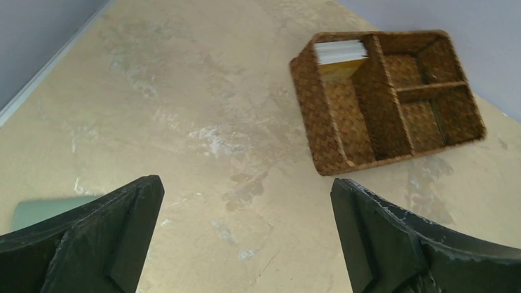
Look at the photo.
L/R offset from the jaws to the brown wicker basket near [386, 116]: Right 19 cm.
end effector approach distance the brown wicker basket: 24 cm.
